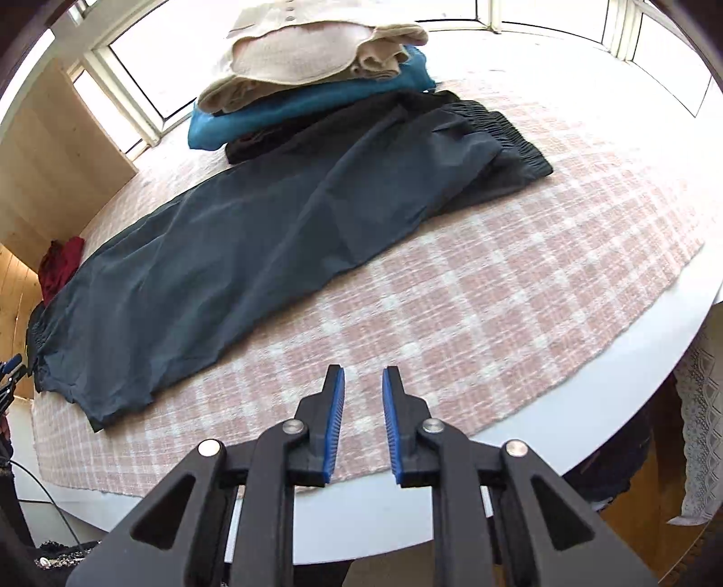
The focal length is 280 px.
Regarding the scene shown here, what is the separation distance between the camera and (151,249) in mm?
276

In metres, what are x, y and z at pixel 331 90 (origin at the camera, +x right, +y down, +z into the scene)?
(-0.033, -0.233, 0.243)

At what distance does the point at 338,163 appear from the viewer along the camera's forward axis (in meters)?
0.248

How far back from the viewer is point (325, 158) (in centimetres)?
27.1

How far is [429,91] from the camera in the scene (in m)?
0.282

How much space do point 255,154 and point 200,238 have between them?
0.140 m

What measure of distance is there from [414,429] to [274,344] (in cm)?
16.2

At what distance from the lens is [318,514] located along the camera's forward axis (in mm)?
164

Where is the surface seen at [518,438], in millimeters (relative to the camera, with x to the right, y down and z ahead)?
(110, 96, 156)

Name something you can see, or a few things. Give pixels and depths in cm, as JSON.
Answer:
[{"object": "round white desk", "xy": [587, 398], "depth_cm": 15.0}, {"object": "checked cloth", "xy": [475, 294], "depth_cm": 19.7}]

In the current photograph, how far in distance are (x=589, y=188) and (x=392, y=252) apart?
0.767 feet

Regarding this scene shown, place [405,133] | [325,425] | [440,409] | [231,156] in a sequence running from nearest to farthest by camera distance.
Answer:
[325,425] → [440,409] → [405,133] → [231,156]

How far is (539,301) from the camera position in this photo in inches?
7.26

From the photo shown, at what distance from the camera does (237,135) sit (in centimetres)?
27.3

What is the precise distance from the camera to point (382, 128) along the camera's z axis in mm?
260

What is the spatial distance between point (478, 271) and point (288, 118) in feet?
0.897

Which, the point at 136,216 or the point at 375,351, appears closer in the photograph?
the point at 375,351

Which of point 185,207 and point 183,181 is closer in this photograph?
point 185,207
